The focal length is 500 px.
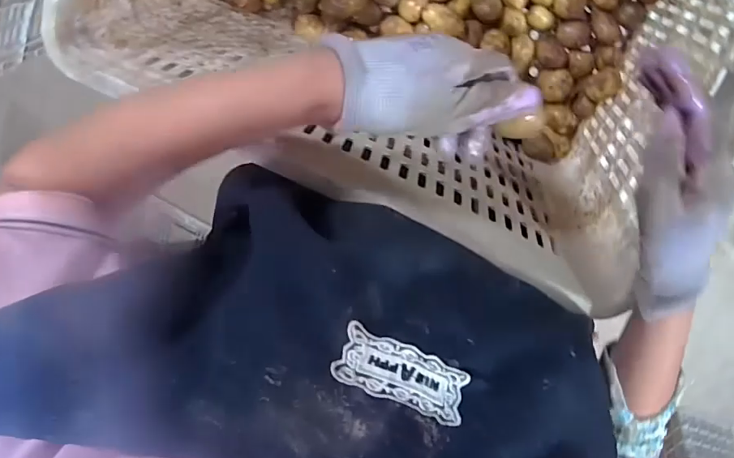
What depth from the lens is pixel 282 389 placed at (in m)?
0.190

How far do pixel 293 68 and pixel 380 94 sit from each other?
0.167 feet

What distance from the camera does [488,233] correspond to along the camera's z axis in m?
0.372

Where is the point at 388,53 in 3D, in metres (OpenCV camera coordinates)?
(0.014, -0.097, 0.267)

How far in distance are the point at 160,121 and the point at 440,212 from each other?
20.6 cm

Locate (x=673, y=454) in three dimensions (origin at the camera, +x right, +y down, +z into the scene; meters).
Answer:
(1.300, 0.945, 1.627)

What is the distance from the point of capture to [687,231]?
25.9 cm

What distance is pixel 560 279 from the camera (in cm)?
36.6

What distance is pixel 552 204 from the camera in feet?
1.558

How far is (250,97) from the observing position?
0.867ft

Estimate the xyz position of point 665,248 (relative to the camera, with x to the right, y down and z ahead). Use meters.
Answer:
(0.187, 0.015, 0.270)

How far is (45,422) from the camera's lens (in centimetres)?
14.9

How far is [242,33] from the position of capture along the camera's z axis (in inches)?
19.60

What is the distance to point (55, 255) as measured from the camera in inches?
8.38

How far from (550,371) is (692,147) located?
0.150 metres
